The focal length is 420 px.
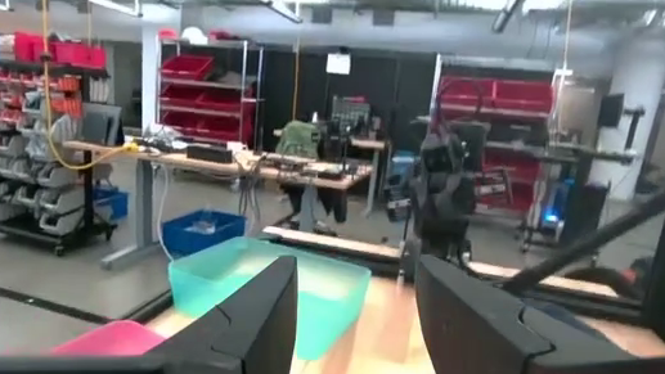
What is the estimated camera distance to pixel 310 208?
241.5 cm

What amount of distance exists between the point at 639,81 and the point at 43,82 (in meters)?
4.515

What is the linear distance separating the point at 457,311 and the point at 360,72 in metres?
4.159

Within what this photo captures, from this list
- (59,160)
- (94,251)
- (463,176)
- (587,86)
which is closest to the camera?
(463,176)

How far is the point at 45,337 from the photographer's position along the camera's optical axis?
1.824 metres

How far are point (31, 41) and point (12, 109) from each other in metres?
0.493

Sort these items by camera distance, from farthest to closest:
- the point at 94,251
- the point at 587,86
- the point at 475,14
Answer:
the point at 475,14
the point at 587,86
the point at 94,251

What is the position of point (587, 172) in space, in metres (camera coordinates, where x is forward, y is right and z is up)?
(3.462, 2.090, 0.113)

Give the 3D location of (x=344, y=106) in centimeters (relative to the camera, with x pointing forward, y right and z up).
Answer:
(396.4, 10.6, 75.8)

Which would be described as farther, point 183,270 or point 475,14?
point 475,14

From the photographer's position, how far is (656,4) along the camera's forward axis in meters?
3.603

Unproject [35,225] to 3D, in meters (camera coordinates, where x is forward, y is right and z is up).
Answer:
(2.733, -2.013, -0.262)

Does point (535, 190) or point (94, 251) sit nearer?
point (94, 251)

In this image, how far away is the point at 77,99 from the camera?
249.5 centimetres

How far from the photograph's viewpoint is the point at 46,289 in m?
2.246

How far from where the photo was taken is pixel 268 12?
183.22 inches

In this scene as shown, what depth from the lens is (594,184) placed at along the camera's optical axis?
3445mm

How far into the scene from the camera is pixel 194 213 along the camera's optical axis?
308.7 centimetres

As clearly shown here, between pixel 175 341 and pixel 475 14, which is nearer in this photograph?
pixel 175 341

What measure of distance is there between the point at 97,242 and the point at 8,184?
67.0cm

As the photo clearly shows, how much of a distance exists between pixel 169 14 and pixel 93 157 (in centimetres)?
292.4

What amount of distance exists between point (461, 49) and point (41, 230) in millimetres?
3879

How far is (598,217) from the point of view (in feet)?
11.239
